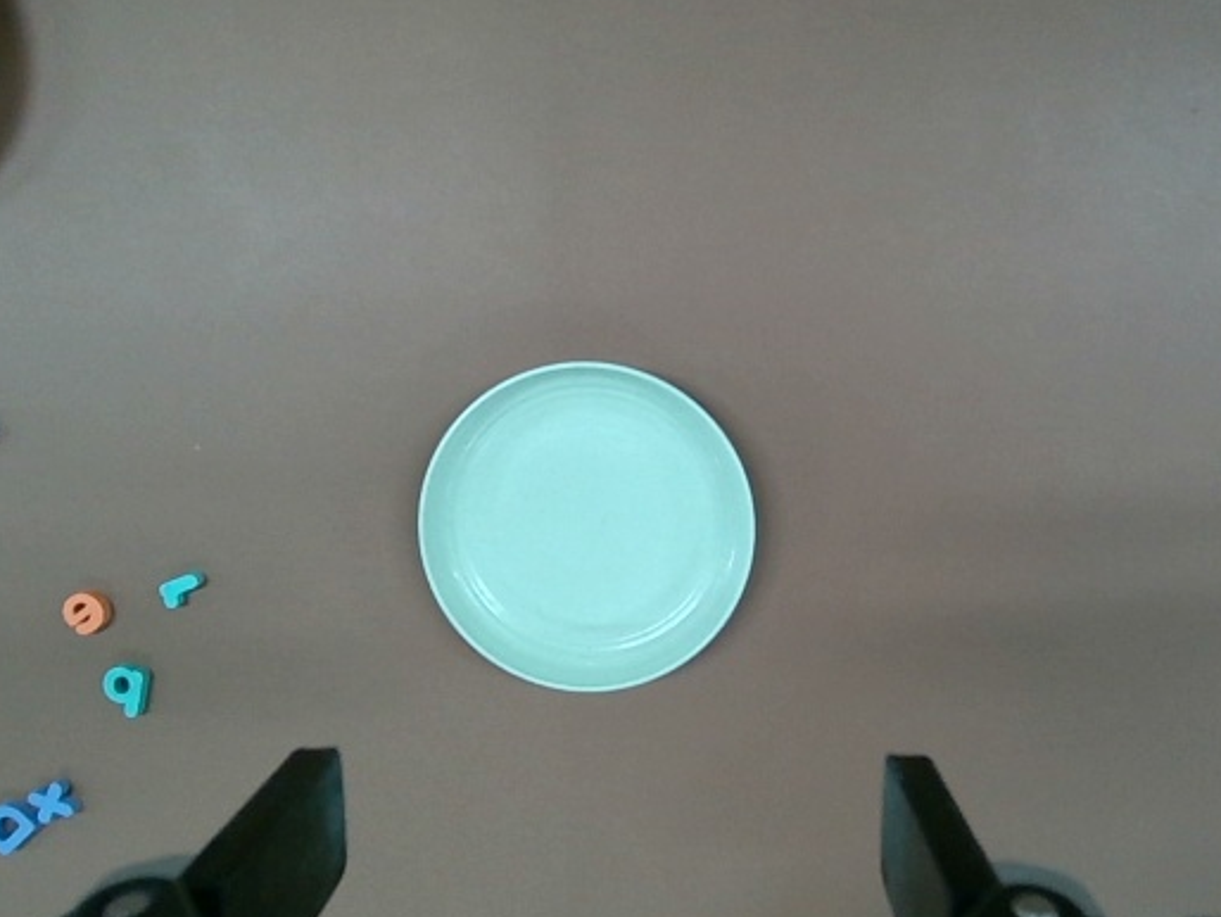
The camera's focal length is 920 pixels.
Question: Is the blue plate located at (x=585, y=507)'s width bigger than 20 in?
[a] Yes
[b] No
Answer: b

